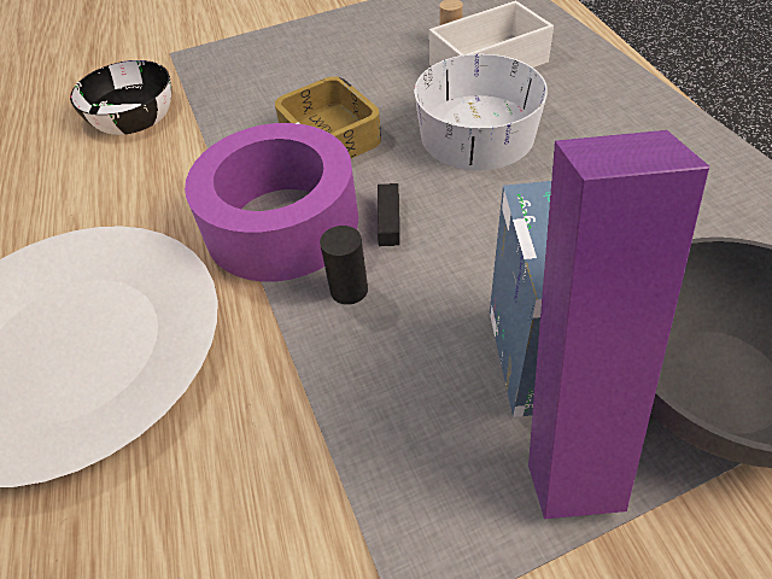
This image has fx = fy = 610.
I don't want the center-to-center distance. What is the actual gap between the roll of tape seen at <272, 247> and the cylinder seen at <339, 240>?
0.016 meters.
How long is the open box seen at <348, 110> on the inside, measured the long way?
0.066 meters.
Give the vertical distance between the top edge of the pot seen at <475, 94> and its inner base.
0.036 meters.
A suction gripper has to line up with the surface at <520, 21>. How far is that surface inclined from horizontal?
90°.
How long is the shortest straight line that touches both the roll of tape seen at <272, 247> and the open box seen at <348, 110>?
0.008 meters.
